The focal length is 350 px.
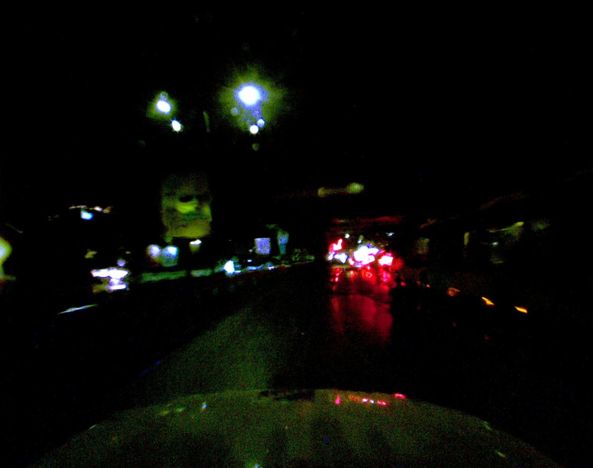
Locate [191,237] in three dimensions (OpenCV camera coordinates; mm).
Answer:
(-4731, 180, 15513)

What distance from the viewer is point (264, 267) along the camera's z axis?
2944cm

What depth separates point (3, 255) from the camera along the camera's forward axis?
7.31 metres

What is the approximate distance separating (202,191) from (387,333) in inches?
434

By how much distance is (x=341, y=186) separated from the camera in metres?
31.1

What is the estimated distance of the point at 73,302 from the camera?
34.9 ft

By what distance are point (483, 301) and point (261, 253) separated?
22141mm

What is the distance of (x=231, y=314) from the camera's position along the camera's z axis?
9.62 metres

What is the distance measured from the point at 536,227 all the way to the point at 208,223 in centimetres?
1210

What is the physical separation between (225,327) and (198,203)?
902 centimetres

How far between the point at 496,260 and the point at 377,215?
23424 mm

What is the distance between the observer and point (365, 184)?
30.3m

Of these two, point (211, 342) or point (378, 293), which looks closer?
point (211, 342)

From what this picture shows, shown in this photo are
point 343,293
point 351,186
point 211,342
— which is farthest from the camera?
point 351,186

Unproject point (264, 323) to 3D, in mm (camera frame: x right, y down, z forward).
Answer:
(-784, 2157, 8367)

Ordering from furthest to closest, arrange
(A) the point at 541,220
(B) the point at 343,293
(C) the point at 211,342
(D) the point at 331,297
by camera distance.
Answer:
(B) the point at 343,293
(D) the point at 331,297
(A) the point at 541,220
(C) the point at 211,342

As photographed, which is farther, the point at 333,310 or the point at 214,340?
the point at 333,310

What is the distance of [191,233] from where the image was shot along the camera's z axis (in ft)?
51.0

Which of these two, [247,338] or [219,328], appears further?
[219,328]

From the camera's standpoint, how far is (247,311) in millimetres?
10165

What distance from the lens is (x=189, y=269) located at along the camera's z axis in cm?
5324

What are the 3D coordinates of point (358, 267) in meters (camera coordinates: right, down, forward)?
(6.87, 3.77, 38.86)

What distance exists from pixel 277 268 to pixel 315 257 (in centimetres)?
2395
